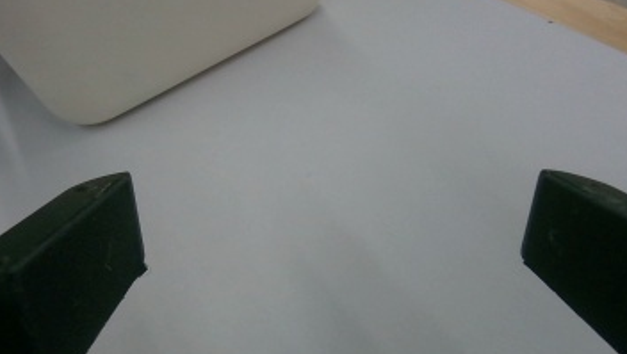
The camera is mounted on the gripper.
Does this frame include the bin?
yes

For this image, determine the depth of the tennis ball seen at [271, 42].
not found

